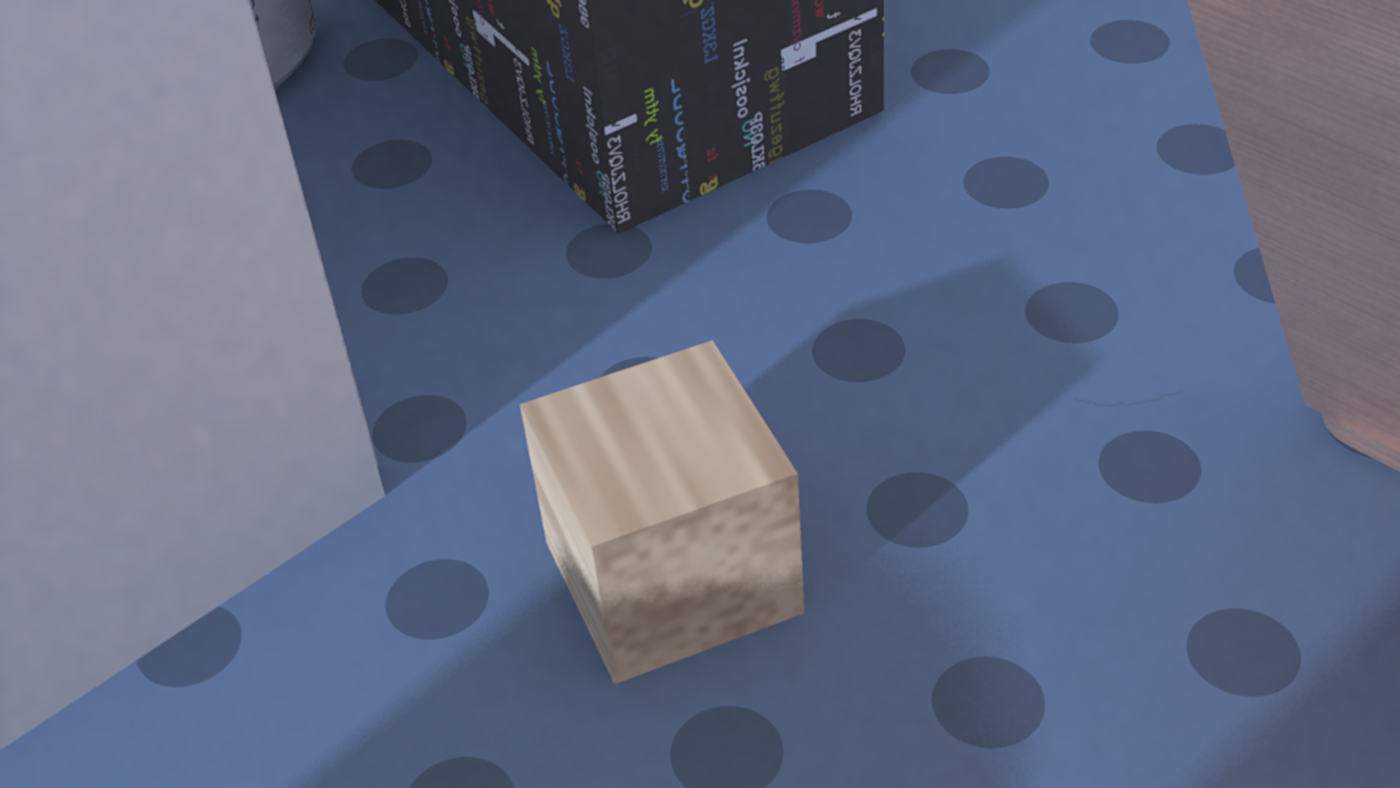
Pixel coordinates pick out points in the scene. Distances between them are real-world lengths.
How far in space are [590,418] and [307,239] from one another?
0.051m

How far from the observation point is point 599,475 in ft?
0.895

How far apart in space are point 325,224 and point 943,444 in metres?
0.138

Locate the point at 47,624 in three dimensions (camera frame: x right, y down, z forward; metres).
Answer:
(-0.099, 0.035, 0.279)

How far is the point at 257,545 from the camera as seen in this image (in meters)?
0.302

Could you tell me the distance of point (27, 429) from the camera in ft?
0.848

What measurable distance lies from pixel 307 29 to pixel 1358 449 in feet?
0.791

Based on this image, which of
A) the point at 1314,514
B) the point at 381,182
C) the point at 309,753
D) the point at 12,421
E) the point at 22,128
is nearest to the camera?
the point at 22,128

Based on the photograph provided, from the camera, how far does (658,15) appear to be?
0.338 meters

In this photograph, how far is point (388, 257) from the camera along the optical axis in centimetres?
36.5

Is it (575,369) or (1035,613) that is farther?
(575,369)

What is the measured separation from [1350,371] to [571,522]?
0.396 ft

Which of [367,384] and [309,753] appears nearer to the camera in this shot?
[309,753]

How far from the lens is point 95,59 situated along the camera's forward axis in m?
0.237

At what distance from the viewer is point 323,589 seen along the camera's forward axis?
0.304m

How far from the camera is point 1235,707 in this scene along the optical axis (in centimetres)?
27.4

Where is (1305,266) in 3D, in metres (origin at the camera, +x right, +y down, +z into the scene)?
(0.084, -0.018, 0.255)

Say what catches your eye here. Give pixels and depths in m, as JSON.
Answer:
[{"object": "block", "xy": [667, 509], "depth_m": 0.267}]
